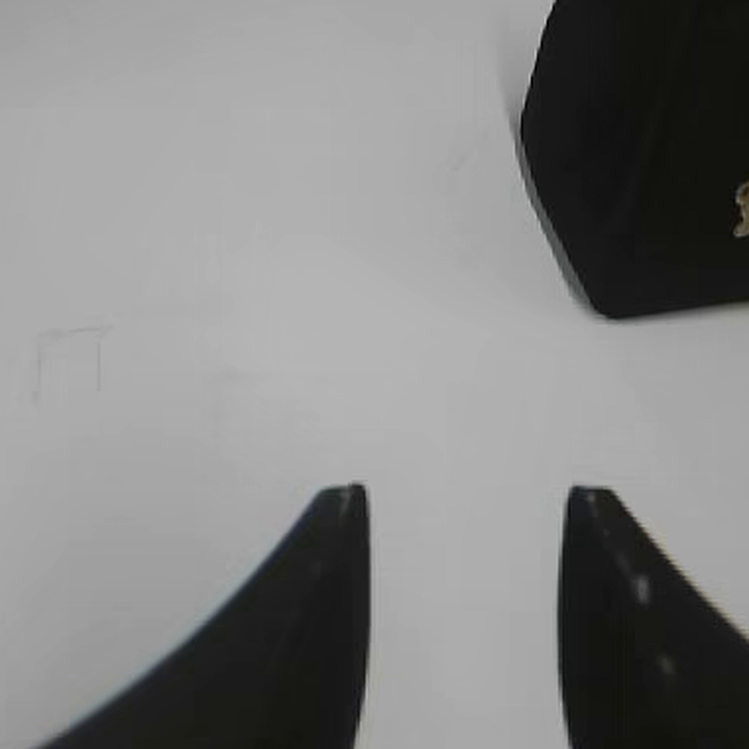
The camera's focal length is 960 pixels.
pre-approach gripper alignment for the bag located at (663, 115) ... 84 millimetres right / 5 millimetres up
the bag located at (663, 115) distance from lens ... 400 millimetres
